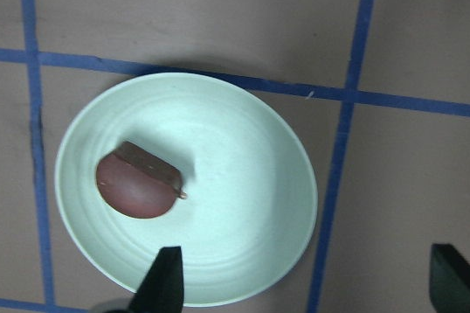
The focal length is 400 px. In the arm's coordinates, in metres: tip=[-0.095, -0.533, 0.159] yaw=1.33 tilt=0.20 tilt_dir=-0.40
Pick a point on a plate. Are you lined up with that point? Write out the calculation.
Plate: pixel (241, 226)
Spot straight below the gripper: (295, 134)
Gap right in the picture ≈ -0.043 m
Gap up in the picture ≈ -0.092 m
Picture right, in the arm's axes = (cos(yaw), sin(yaw)) = (cos(1.33), sin(1.33)) = (0.238, 0.971)
Picture up, in the arm's axes = (-sin(yaw), cos(yaw)) = (-0.971, 0.238)
Move = gap right × picture right + gap up × picture up = -0.043 × (0.238, 0.971) + (-0.092) × (-0.971, 0.238) = (0.079, -0.064) m
Target = tip + move = (-0.095, -0.533) + (0.079, -0.064) = (-0.016, -0.597) m
Distance to move = √(0.079² + (-0.064)²) = 0.102 m
Lined up (within 0.02 m)? 0.102 ≥ 0.02, so no
